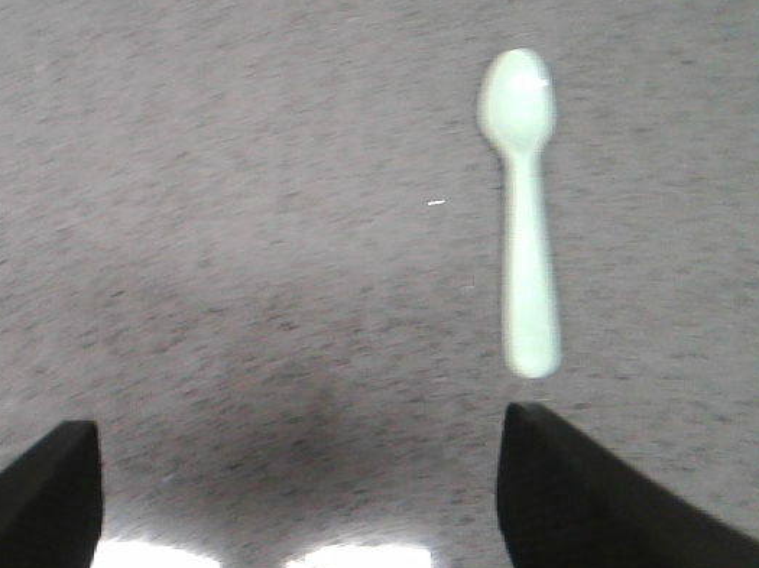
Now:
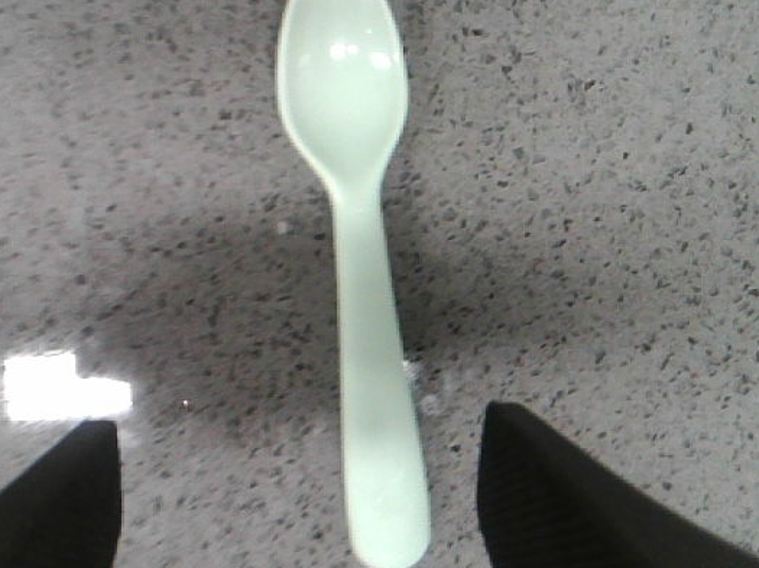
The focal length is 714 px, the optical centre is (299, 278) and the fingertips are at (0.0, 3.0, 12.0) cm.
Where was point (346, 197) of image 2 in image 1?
[518, 161]
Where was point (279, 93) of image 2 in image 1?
[481, 113]
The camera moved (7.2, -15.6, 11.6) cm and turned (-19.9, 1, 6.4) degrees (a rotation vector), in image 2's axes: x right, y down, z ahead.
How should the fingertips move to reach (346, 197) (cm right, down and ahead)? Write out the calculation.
Same point in image 1: (518, 161)
Lens distortion: small
With the camera's turn undone = (518, 161) rotated by (19.9, -1, -6.4) degrees = (502, -147)
Parallax in y = -147 - 197 = -344 px
Pixels from centre = -147 - 278 = -425 px
Depth = (focal length * move down - pixels from centre * move ahead) / parallax = (714 * (-15.6) - (-425) * 11.6) / (-344) = (-11138.4 - (-4930)) / (-344) = -6208.4 / (-344) = 18.0 cm
Right of the camera = (x - centre x) * depth / focal length = (346 - 299) * 18.0 / 714 = 1.2 cm
Down from the camera = (y - centre y) * depth / focal length = (197 - 278) * 18.0 / 714 = -2.0 cm
Offset = (right, down, depth) - fingertips = (1.2, -2.0, 18.0) - (0.0, 3.0, 12.0) = (1.2, -5.0, 6.0) cm
Would the fingertips close on that exact spot? no
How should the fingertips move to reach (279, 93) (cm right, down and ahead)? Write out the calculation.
Same point in image 1: (481, 113)
Lens distortion: small
With the camera's turn undone = (481, 113) rotated by (19.9, -1, -6.4) degrees = (459, -206)
Parallax in y = -206 - 93 = -299 px
Pixels from centre = -206 - 278 = -484 px
Depth = (focal length * move down - pixels from centre * move ahead) / parallax = (714 * (-15.6) - (-484) * 11.6) / (-299) = (-11138.4 - (-5614.4)) / (-299) = -5524 / (-299) = 18.5 cm
Right of the camera = (x - centre x) * depth / focal length = (279 - 299) * 18.5 / 714 = -0.5 cm
Down from the camera = (y - centre y) * depth / focal length = (93 - 278) * 18.5 / 714 = -4.8 cm
Offset = (right, down, depth) - fingertips = (-0.5, -4.8, 18.5) - (0.0, 3.0, 12.0) = (-0.5, -7.8, 6.5) cm
Would the fingertips close on that exact spot? no
